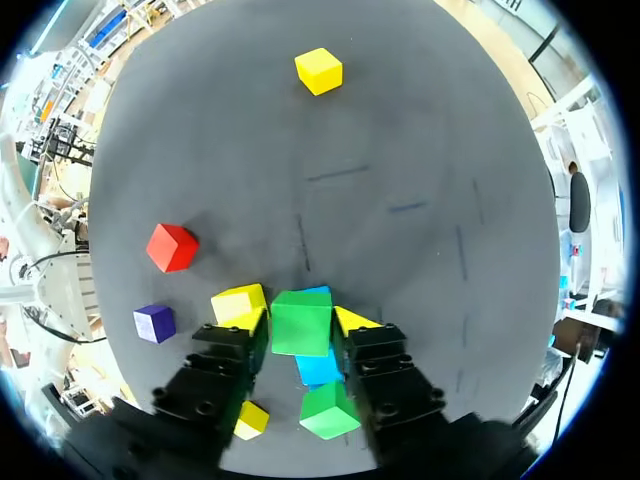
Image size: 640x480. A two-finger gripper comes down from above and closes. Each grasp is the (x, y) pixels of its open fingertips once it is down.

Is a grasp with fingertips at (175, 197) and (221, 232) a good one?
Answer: No

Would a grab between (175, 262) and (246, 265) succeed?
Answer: No

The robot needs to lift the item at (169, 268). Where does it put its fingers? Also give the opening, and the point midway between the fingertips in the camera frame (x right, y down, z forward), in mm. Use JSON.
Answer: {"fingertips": [[179, 205], [179, 289]], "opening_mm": 76, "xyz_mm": [-114, 13, 162]}

